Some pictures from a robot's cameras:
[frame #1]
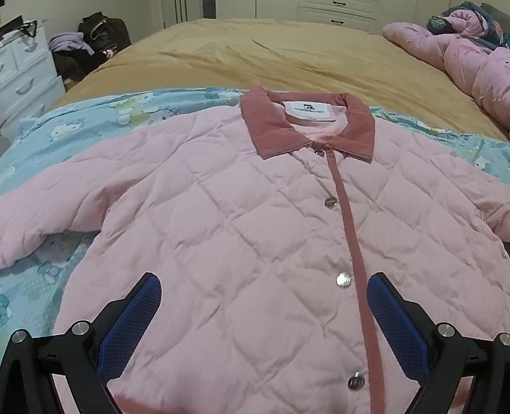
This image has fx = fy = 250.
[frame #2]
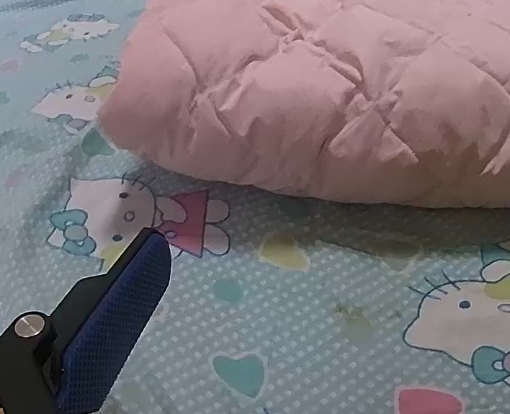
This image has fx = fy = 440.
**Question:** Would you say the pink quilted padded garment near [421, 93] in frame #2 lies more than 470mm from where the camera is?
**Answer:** no

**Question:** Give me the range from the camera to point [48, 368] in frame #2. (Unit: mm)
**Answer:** 75mm

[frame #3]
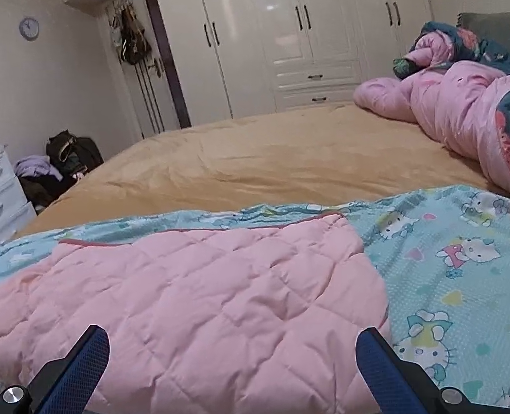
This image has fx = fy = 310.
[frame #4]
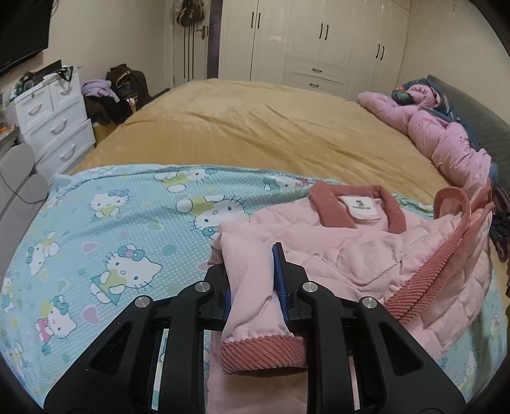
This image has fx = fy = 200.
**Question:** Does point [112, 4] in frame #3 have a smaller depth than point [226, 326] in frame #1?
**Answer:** no

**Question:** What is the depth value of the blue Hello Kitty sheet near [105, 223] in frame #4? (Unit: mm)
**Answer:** 290mm

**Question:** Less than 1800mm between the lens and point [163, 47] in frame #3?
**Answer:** no

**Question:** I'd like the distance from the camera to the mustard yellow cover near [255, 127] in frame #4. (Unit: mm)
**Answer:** 625mm

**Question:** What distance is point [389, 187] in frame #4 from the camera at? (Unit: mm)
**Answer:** 475mm

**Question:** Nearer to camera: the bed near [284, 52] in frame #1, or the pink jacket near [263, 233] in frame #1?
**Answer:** the pink jacket

